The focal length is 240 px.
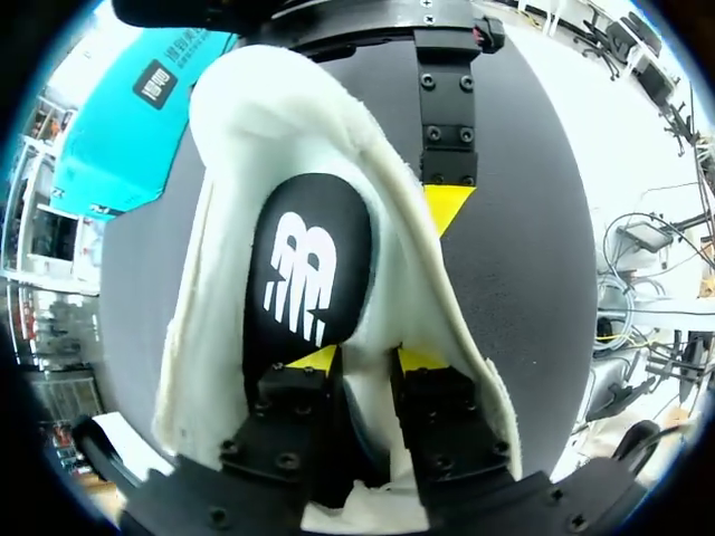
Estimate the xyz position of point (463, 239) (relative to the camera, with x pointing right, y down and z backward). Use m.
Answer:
(0.057, -0.012, -0.130)

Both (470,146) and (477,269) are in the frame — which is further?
(477,269)

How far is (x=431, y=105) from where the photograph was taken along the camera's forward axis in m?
0.069

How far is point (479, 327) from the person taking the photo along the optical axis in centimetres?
12.2

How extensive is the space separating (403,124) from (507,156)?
0.253ft

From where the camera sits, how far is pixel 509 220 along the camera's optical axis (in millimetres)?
126

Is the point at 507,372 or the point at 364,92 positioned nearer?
the point at 507,372

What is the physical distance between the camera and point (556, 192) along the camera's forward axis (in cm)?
12.1

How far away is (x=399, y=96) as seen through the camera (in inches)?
5.88

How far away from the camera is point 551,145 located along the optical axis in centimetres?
12.5

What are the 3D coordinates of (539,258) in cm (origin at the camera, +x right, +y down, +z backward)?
(11.0, -0.1, -12.0)

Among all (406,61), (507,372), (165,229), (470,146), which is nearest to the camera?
(470,146)

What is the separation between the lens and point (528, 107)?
0.430 ft

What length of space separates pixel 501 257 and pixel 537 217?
42 mm

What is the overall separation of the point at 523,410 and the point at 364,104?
251 mm

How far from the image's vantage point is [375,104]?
0.152 metres

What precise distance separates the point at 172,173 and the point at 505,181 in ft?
1.064

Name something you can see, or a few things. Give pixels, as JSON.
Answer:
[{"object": "black insole", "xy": [307, 268]}]
